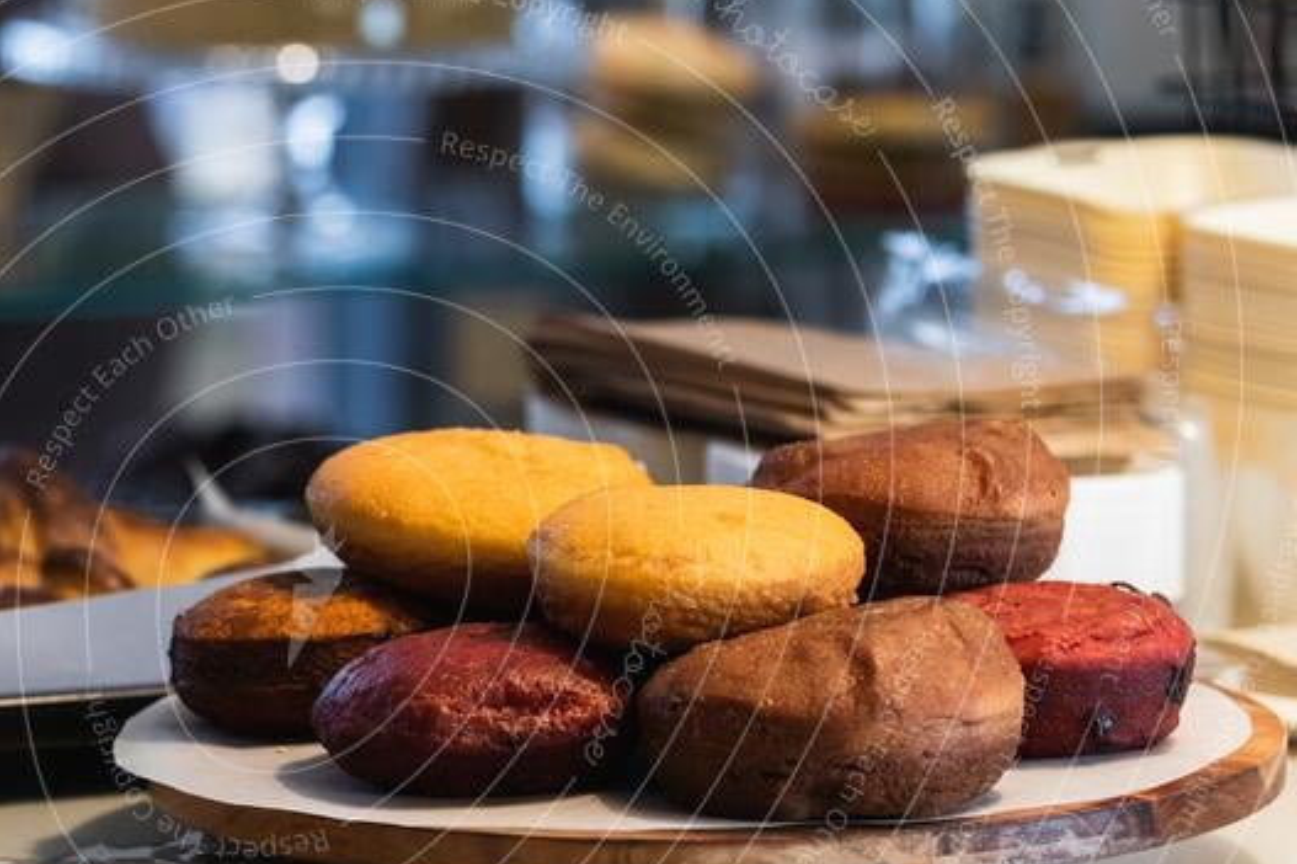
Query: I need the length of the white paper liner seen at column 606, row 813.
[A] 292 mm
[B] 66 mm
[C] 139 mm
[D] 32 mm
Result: A
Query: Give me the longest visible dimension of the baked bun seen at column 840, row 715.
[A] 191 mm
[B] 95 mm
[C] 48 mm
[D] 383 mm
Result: B
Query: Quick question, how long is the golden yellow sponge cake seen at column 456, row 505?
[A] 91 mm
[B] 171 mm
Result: A
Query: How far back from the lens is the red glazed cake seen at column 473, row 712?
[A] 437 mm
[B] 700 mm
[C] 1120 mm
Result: C
